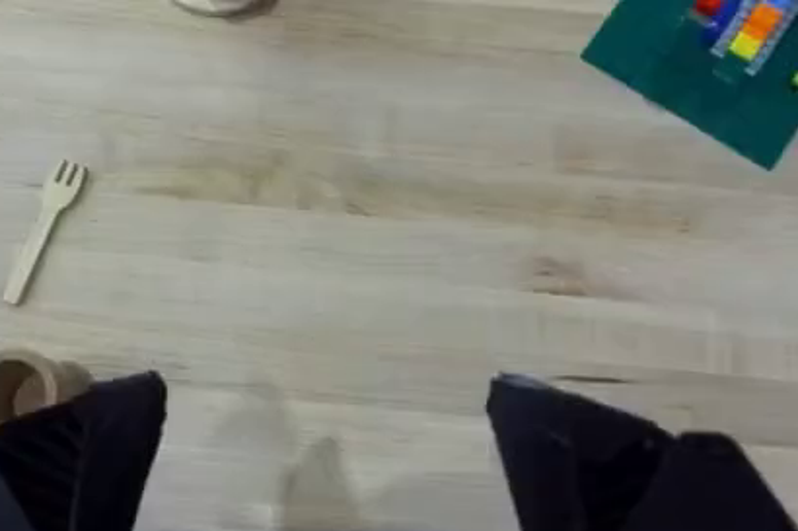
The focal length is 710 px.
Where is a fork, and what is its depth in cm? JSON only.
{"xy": [67, 181], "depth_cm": 51.5}
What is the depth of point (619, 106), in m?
0.524
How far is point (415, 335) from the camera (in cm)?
48.8
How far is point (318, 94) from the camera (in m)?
0.529
